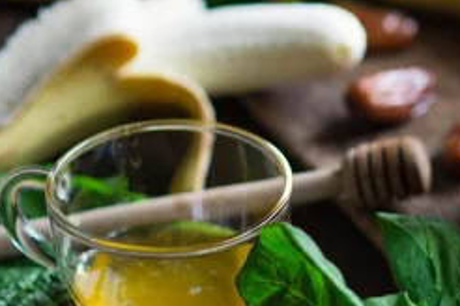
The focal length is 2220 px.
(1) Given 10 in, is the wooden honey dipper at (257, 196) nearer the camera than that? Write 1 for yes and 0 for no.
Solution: 0
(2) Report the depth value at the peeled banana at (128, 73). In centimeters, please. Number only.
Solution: 76.4
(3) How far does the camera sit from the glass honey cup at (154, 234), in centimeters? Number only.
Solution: 70.5
